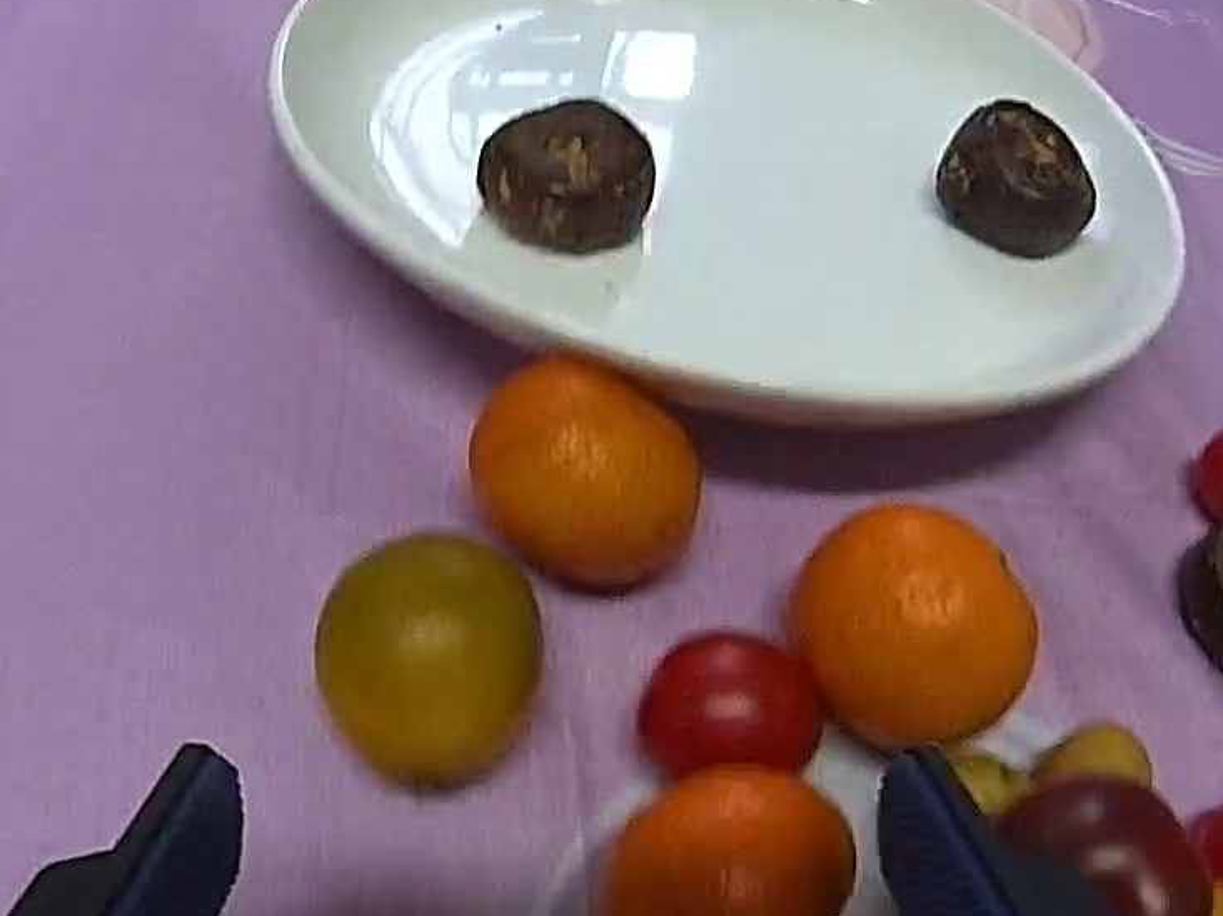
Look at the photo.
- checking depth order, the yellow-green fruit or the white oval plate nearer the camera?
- Out of the yellow-green fruit and the white oval plate, closest to the camera is the yellow-green fruit.
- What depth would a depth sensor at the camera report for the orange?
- Measured from the camera, the orange is 12.8 cm away.
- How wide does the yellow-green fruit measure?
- From the image, the width of the yellow-green fruit is estimated at 3.6 cm.
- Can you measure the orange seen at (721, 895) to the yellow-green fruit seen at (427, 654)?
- Taking depth into account, the orange and the yellow-green fruit are 5.7 cm apart.
